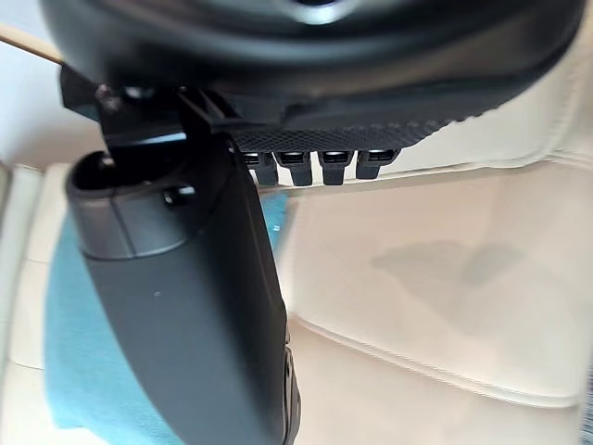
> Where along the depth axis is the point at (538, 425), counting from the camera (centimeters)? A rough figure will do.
around 21 centimeters
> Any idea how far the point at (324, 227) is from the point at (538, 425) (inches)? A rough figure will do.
around 11 inches
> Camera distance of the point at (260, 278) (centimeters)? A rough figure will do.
around 6 centimeters
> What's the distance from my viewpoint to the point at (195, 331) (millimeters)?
around 50 millimeters
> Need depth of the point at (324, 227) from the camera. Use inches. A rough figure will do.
around 15 inches
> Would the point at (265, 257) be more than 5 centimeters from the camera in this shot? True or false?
true
